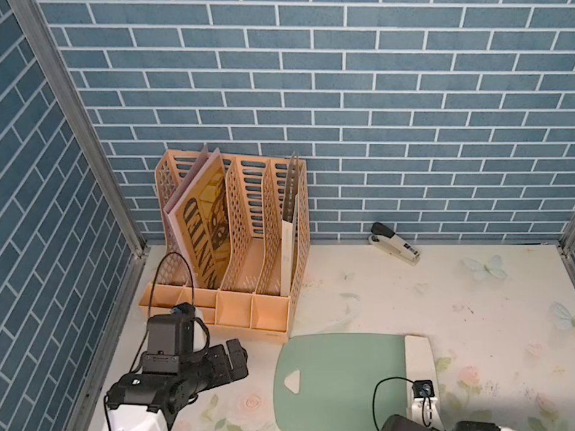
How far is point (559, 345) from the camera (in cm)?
104.7
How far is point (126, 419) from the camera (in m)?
0.523
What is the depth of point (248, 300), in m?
0.997
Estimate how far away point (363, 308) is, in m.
1.096
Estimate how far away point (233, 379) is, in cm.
74.0
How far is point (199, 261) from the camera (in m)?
0.998
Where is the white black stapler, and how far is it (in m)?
(381, 236), 1.197 m
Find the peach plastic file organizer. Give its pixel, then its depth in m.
(248, 299), 0.998 m
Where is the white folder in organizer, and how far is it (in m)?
(286, 225), 0.852 m
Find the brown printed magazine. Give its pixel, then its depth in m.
(198, 213), 0.954 m
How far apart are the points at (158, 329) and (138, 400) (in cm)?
10.5
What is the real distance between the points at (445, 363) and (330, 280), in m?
0.352
